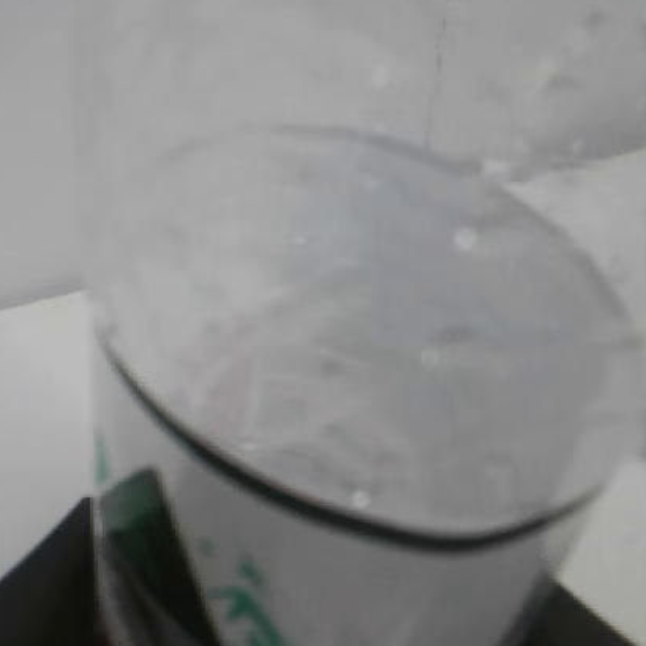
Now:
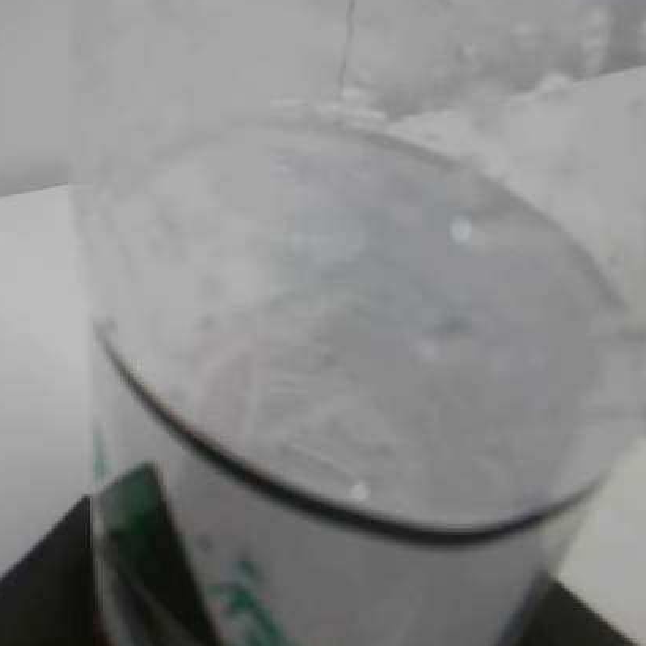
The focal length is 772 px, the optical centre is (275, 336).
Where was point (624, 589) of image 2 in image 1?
out of view
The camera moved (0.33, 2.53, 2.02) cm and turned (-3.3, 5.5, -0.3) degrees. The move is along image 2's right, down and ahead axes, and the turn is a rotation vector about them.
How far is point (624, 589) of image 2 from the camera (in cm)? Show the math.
In image 1: out of view, so can't triangulate
Depth by eye ≈ 23.6 cm
